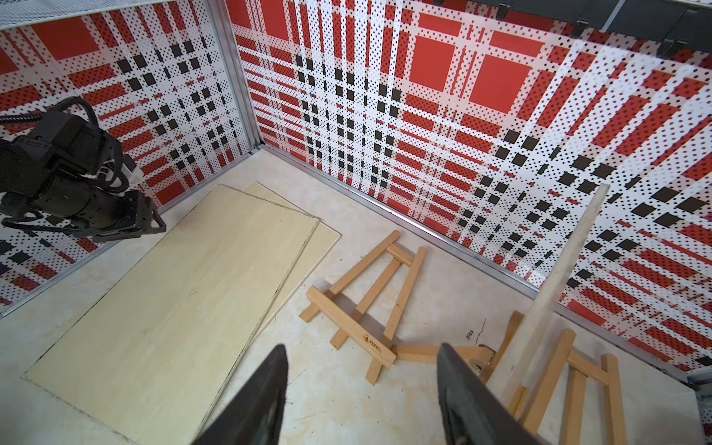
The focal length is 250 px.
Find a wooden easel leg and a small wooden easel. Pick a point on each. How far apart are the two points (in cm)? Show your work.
Wooden easel leg: at (310, 312), depth ≈ 48.2 cm
Small wooden easel: at (376, 348), depth ≈ 41.5 cm
Gap across the image ≈ 12.8 cm
Depth gap = 48.2 − 41.5 = 6.7 cm
Straight-line distance = √(gap across the image² + depth gap²) = √(12.8² + 6.7²) = 14.4 cm
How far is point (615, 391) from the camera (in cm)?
41.2
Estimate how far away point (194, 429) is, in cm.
37.1
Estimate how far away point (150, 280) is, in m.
0.50
